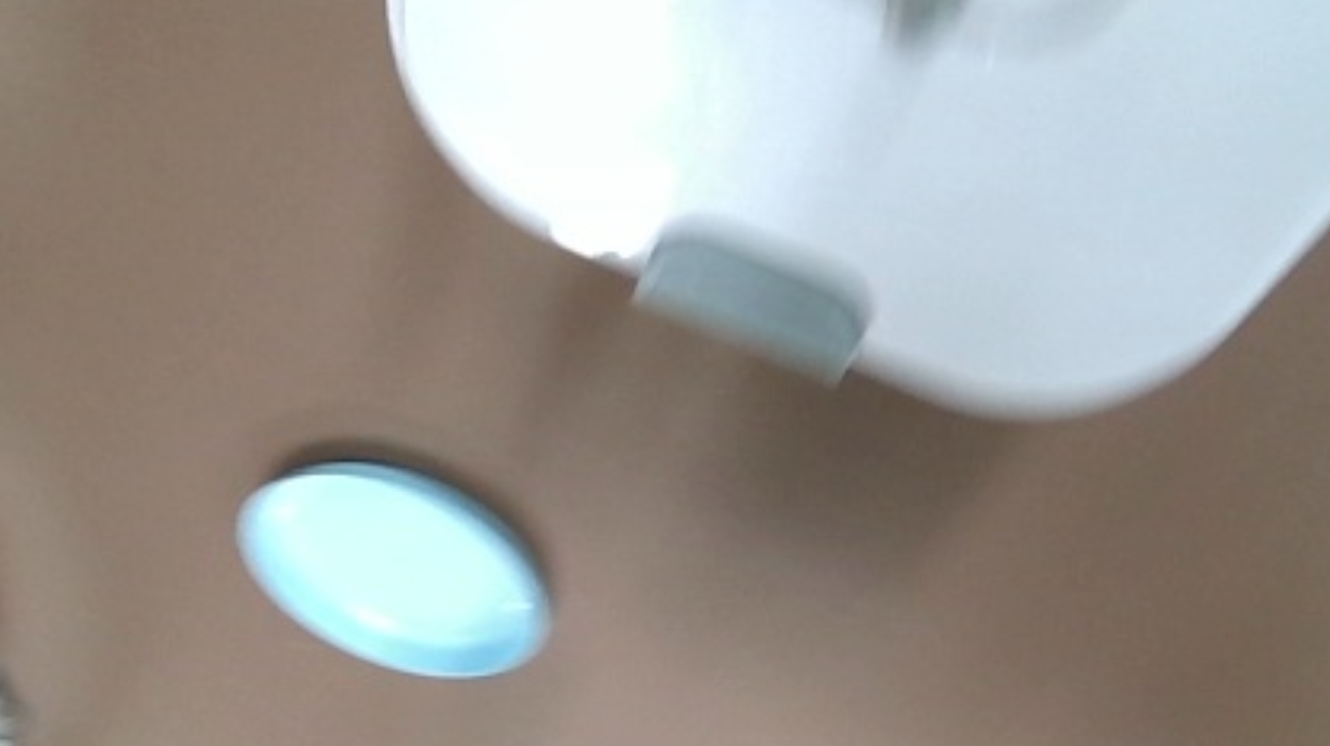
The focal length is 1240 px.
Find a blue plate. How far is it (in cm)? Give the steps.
Pixel: (393, 565)
Edges: (254, 495), (542, 639)
Apparent span = √((542 − 254)² + (639 − 495)²) = 322 px
Physical span ≈ 19.2 cm
Distance from the camera = focal length × physical span ÷ apparent span = 1240 × 19.2 ÷ 322 = 73.9 cm
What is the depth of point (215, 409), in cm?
69.6
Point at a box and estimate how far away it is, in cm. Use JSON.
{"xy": [1143, 100], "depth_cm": 28.3}
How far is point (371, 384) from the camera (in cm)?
64.7
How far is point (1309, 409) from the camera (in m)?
0.52
